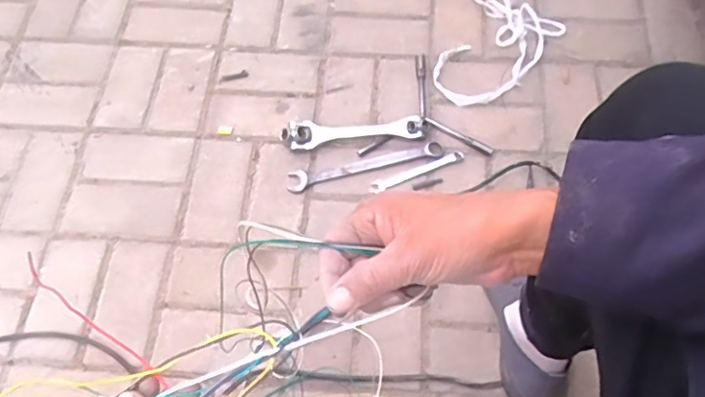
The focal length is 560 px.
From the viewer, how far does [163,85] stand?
1.03m

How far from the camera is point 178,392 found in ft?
1.04

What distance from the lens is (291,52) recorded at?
3.499 ft

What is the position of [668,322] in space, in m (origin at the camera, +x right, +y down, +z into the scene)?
(0.192, 0.075, 0.339)

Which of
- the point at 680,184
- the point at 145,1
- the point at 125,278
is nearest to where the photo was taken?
the point at 680,184

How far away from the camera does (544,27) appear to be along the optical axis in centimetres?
105.6

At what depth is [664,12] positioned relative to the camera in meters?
1.10

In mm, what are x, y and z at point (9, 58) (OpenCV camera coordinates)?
(-663, -269, 1078)

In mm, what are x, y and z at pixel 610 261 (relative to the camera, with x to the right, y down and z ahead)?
(148, 36, 321)

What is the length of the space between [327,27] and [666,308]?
89.2 centimetres

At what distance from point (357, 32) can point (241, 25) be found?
0.744 ft

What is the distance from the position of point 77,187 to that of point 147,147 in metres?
0.13

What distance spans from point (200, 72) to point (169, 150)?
17.1 cm

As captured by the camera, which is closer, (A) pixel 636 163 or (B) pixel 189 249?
(A) pixel 636 163

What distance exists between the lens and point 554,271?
339 mm

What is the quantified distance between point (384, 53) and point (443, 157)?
25.6 centimetres

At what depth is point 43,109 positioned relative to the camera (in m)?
1.02

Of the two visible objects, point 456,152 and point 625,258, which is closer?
point 625,258

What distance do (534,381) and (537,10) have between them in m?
0.71

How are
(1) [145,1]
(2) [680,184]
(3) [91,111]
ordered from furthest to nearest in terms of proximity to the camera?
(1) [145,1] > (3) [91,111] > (2) [680,184]

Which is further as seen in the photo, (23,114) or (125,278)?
(23,114)

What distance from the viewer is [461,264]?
321 mm

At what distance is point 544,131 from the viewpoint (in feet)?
3.20
